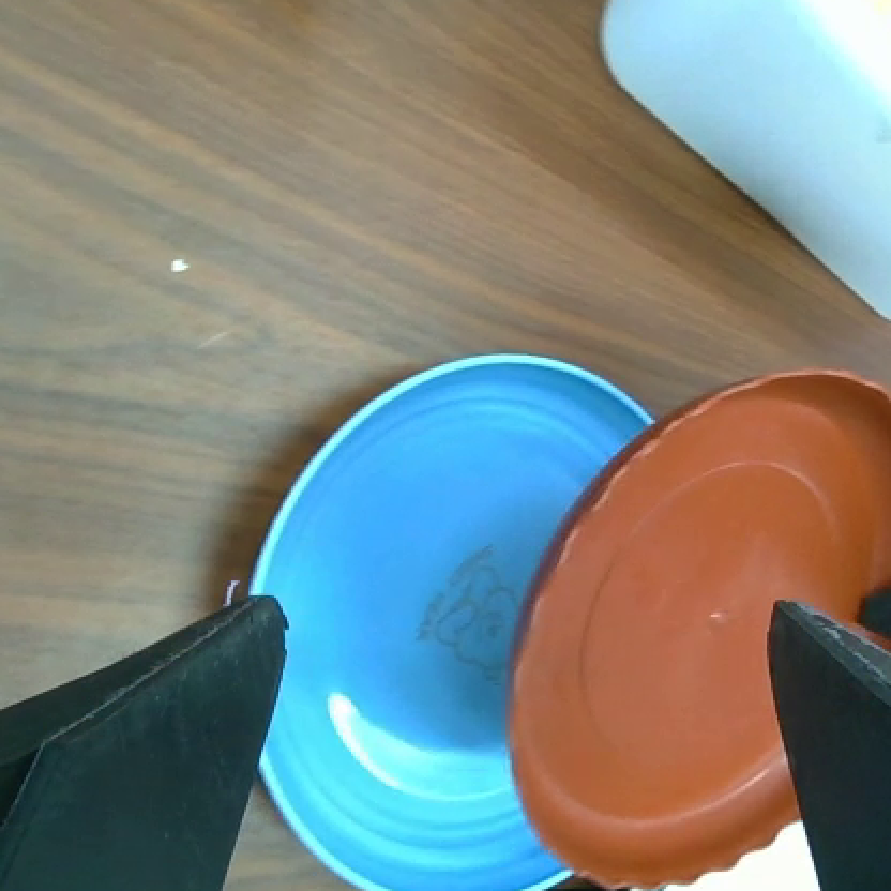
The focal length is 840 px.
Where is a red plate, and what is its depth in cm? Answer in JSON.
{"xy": [787, 487], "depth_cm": 27.0}
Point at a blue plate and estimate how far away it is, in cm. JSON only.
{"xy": [412, 532], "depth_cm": 30.0}
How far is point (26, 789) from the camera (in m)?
0.077
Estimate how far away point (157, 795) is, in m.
0.102
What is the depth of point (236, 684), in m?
0.127
